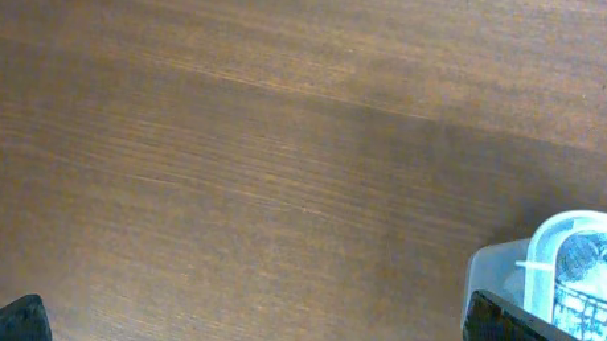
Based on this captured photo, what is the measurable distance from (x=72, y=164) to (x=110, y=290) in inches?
4.74

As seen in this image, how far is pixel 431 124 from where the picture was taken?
38.4 centimetres

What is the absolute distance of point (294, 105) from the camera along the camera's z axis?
1.267ft

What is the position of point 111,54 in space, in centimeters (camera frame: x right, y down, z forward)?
(-18.5, -11.2, 39.5)

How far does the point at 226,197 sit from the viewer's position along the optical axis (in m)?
0.372

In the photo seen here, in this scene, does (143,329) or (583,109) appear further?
(583,109)

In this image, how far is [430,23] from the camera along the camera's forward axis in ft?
1.312

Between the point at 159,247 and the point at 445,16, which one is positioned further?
the point at 445,16

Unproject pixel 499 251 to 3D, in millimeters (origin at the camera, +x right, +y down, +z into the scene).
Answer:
(145, 61, 337)

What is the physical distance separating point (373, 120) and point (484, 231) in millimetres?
129

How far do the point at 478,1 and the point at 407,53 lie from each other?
81 millimetres

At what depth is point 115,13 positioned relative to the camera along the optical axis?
40.2 centimetres

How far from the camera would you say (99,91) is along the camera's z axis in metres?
0.388

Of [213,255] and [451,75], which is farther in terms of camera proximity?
[451,75]

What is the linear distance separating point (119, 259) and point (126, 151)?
3.83 inches

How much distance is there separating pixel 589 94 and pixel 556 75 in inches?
1.19

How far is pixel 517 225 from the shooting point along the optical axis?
36.9cm

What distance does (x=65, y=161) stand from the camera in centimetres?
37.6

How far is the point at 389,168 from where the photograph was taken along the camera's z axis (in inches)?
14.84

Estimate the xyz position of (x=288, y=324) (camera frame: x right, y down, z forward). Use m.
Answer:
(-0.013, 0.126, 0.354)
